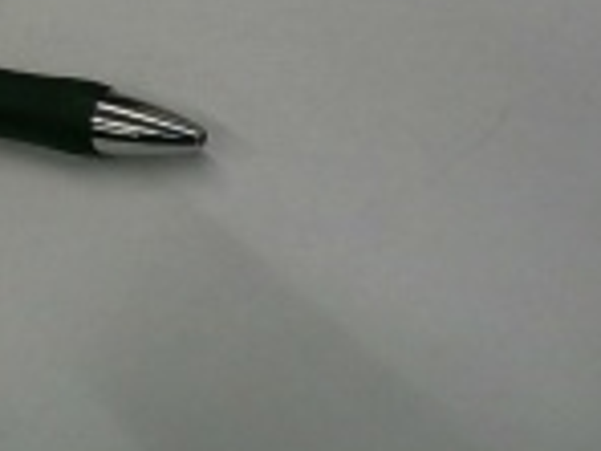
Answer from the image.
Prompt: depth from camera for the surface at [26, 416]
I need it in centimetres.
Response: It's about 12.2 centimetres away.

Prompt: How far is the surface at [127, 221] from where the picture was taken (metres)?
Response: Around 0.133 metres.

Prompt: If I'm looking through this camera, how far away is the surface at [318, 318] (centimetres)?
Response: Roughly 12.2 centimetres from the viewpoint.

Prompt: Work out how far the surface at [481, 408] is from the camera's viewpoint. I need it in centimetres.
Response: About 11.3 centimetres.

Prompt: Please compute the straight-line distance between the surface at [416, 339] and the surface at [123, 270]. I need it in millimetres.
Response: I'd say 44 millimetres.

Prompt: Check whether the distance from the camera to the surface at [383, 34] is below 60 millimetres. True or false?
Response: False

